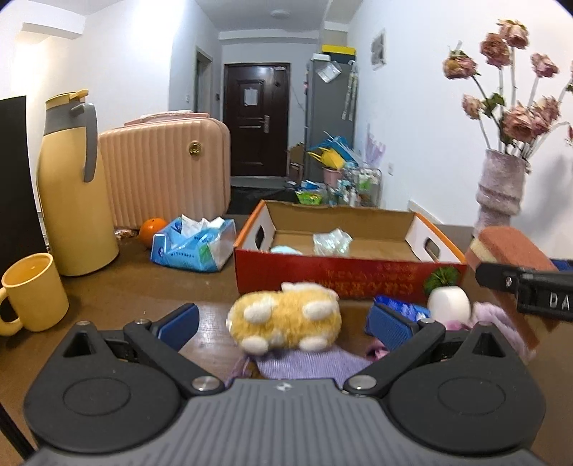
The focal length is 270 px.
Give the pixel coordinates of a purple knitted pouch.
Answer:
[308, 362]

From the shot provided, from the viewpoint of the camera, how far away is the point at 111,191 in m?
0.483

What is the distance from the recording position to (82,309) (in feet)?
0.945

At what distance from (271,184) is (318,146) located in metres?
1.651

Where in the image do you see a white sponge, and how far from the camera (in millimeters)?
(449, 303), 256 millimeters

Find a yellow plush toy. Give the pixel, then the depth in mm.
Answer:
(287, 319), 220 mm

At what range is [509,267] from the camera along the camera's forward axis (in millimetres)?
125

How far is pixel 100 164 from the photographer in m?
0.361

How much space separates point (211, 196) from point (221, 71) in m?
4.520

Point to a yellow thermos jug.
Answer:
[72, 186]

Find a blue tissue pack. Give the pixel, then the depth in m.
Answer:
(193, 244), 0.404 m

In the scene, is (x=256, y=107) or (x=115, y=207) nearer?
(x=115, y=207)

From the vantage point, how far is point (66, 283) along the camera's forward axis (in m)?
0.336

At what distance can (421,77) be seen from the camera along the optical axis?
3.945 feet

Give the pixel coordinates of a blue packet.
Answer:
[405, 308]

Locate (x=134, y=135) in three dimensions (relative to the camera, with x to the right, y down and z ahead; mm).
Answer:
(-299, -206, 441)

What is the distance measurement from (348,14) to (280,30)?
1509mm

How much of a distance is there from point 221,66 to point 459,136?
432.4 centimetres

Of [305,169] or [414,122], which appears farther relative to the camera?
[305,169]

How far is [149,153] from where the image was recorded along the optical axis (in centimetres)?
45.9

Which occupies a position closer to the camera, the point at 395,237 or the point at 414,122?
the point at 395,237

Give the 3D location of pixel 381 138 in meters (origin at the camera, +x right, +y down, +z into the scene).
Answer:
(0.778, -0.819, 1.965)

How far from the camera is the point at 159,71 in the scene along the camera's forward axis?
208.5 cm
